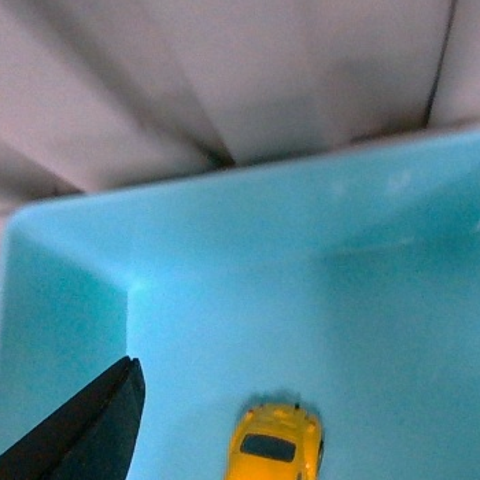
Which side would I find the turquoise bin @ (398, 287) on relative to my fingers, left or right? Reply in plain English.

The turquoise bin @ (398, 287) is positioned to the gripper's right.

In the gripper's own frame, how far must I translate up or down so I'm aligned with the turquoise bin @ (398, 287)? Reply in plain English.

For the arm to point straight at the turquoise bin @ (398, 287), its up/down shift in the tool frame is 105 millimetres down.

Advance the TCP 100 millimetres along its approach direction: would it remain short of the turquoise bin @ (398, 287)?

Yes.

